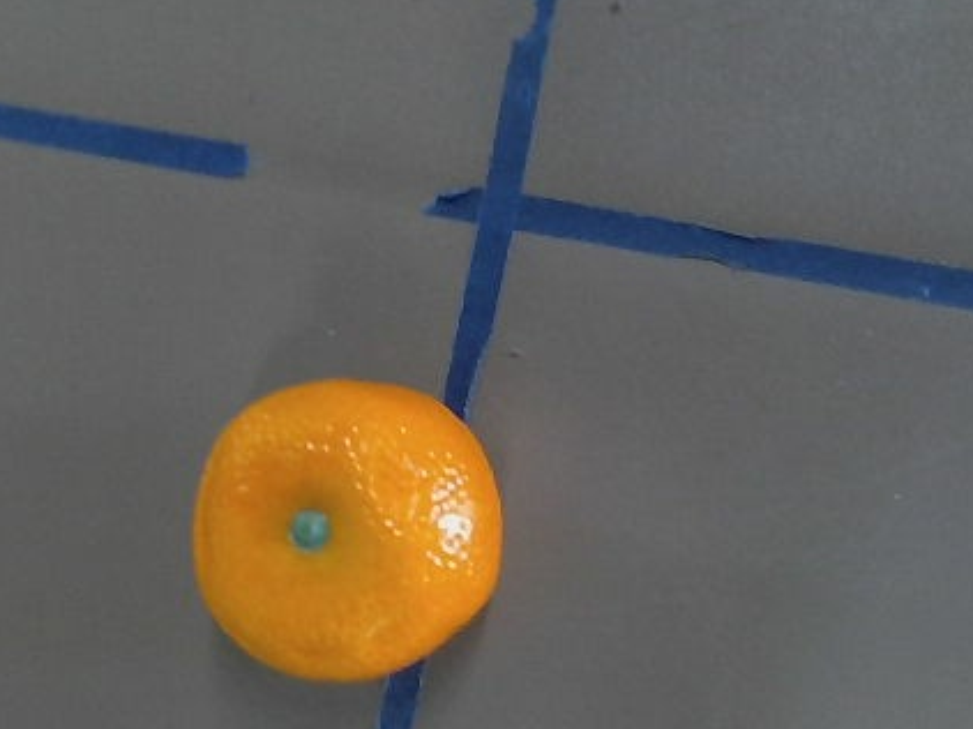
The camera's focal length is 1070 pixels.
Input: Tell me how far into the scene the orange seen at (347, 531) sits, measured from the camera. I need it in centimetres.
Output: 23.6 centimetres.
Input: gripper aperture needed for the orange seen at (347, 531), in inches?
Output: About 2.8 inches, judging by the image.
